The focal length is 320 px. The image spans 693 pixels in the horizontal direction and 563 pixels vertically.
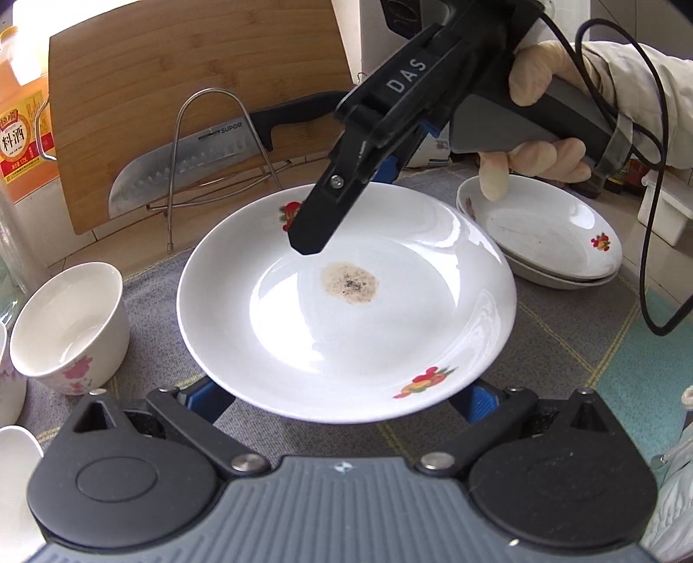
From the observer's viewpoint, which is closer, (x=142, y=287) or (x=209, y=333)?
(x=209, y=333)

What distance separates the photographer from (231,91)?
0.280m

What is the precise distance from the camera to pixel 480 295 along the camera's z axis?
153mm

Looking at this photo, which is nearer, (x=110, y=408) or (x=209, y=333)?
(x=110, y=408)

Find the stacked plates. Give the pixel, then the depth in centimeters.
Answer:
(550, 234), 30.2 centimeters

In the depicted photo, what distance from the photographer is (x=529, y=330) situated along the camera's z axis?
21.2cm

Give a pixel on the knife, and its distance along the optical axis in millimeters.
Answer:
(195, 160), 280 millimeters

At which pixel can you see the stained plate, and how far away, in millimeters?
(347, 338), 163 millimeters

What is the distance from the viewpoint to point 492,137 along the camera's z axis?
0.145 meters

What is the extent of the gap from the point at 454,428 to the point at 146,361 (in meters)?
0.211

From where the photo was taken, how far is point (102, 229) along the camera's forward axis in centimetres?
33.5

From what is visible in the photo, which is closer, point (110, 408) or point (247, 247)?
point (110, 408)

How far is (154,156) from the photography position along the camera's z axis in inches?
10.09

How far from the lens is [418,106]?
105 millimetres

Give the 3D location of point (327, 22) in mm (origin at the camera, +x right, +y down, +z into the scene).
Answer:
(-21, -332, 300)

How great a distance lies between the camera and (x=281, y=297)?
0.184 metres

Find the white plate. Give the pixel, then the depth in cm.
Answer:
(347, 303), 18.1 cm

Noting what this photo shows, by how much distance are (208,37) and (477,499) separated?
0.409 m

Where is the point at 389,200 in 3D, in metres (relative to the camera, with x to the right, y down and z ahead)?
(0.030, -0.060, 0.209)

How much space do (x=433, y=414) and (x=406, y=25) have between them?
0.239 metres

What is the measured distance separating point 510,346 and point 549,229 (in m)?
0.189
